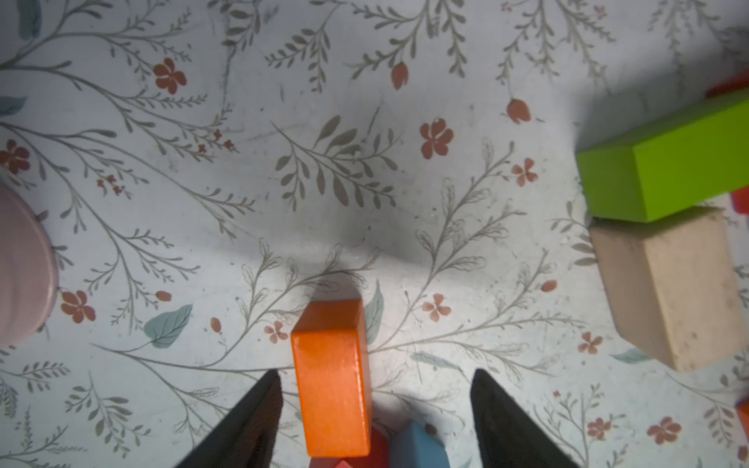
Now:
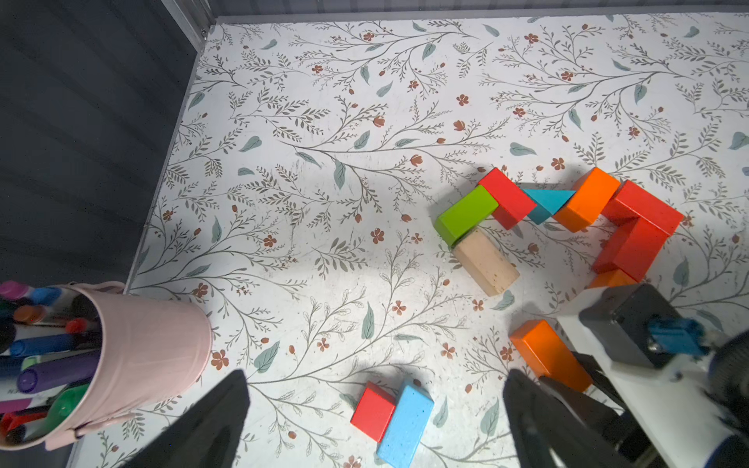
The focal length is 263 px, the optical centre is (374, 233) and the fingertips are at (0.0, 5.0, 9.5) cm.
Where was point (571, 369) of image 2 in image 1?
out of view
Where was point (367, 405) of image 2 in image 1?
out of view
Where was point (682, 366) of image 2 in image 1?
out of view
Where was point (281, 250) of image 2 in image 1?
[198, 110]
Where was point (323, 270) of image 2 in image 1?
[294, 188]
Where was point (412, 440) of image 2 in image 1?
out of view
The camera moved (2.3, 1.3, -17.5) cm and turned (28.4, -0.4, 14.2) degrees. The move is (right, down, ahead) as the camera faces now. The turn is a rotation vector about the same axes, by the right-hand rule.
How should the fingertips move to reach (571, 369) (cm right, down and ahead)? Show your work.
Match in image 1: out of view, so can't triangulate
Depth ≈ 23.2 cm
Right of the camera ≈ 17.5 cm
Down from the camera ≈ 11.3 cm
From the fingertips = (right, down, depth) - fingertips = (17.5, 11.3, 23.2) - (0.0, 5.0, 9.5) = (17.5, 6.3, 13.7) cm
Is that point where the fingertips would close? no
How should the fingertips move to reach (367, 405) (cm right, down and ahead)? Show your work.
Match in image 1: out of view, so can't triangulate
Depth ≈ 23.0 cm
Right of the camera ≈ -0.6 cm
Down from the camera ≈ 14.1 cm
From the fingertips = (right, down, depth) - fingertips = (-0.6, 14.1, 23.0) - (0.0, 5.0, 9.5) = (-0.6, 9.1, 13.5) cm
Is that point where the fingertips would close? no
